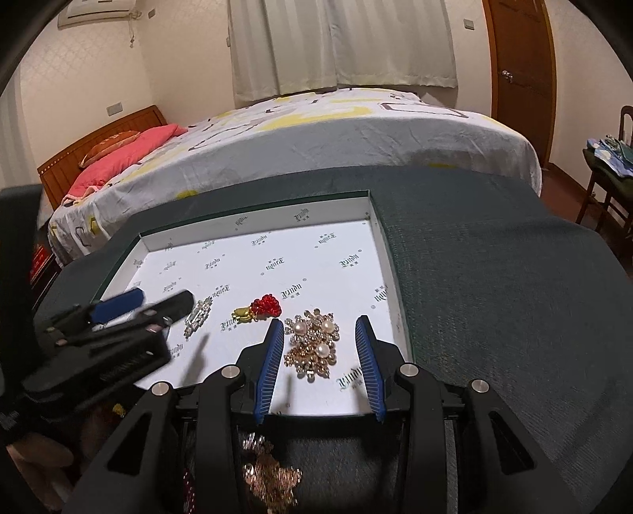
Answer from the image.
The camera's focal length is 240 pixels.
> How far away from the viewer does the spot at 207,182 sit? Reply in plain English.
The spot at 207,182 lies at roughly 49.9 cm from the camera.
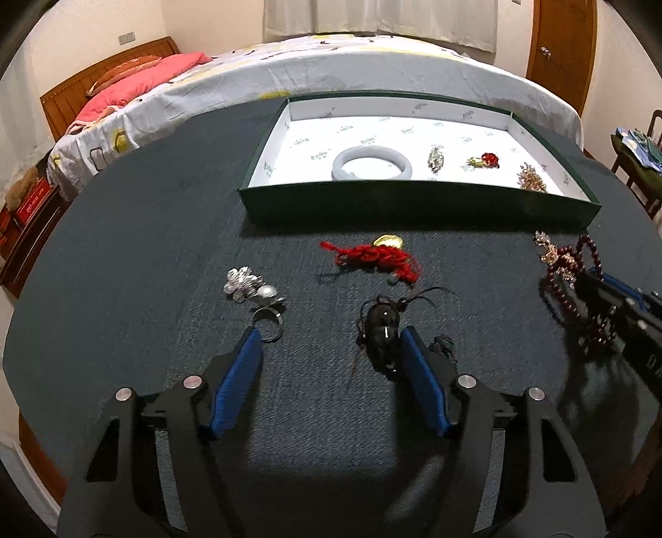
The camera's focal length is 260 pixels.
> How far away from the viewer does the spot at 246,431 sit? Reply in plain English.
The spot at 246,431 lies at roughly 10.3 cm from the camera.
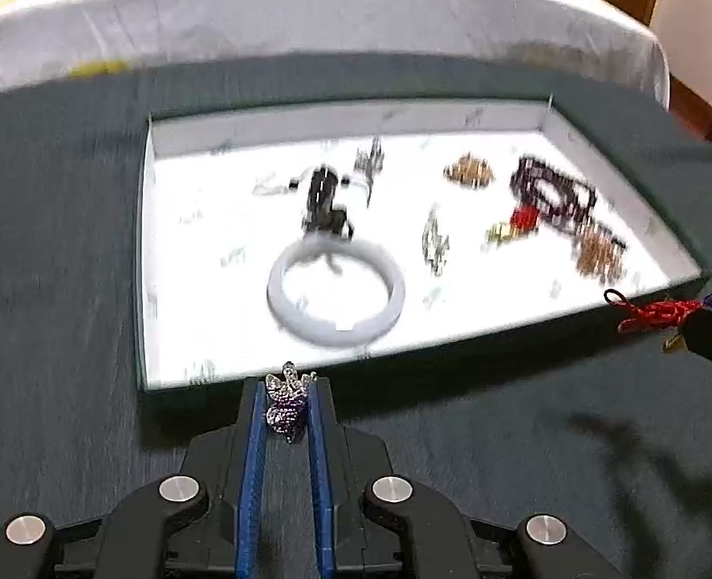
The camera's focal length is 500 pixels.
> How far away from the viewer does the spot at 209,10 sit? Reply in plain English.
The spot at 209,10 lies at roughly 47.7 cm from the camera.
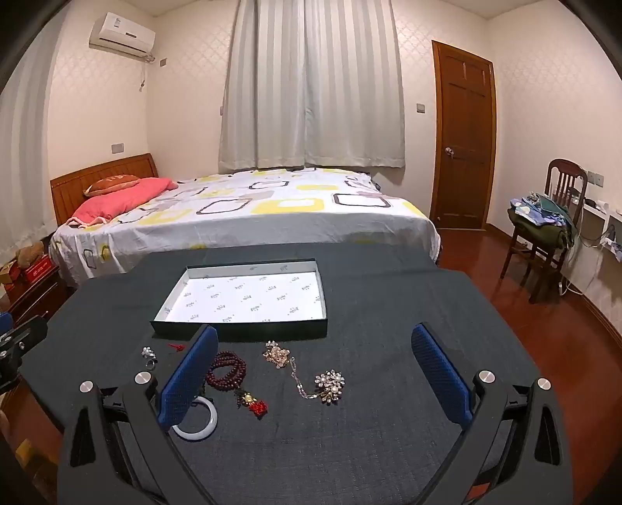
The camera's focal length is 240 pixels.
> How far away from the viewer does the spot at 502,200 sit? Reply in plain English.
The spot at 502,200 lies at roughly 199.3 cm from the camera.
